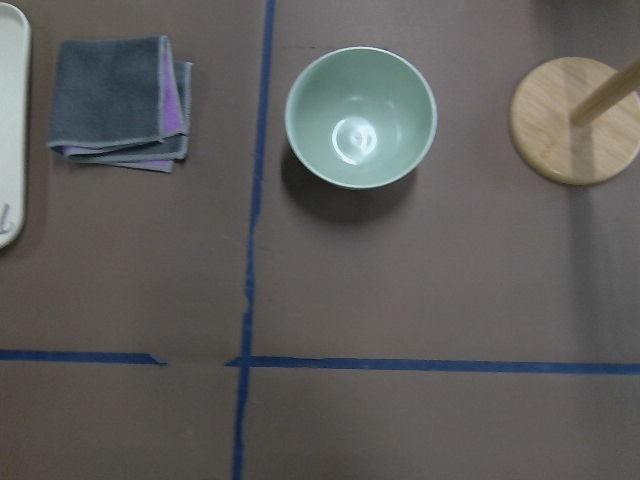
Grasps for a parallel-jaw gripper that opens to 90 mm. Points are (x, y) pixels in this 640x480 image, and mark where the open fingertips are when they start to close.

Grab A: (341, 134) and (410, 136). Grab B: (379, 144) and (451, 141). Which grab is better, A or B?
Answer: B

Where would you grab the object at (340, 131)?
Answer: [[342, 203], [351, 148]]

